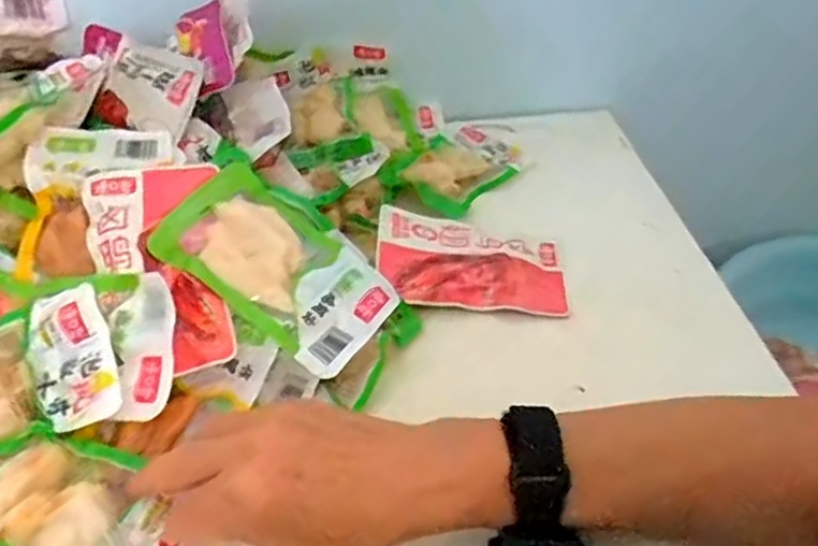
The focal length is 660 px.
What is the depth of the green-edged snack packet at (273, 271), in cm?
41.7
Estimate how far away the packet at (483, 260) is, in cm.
48.3
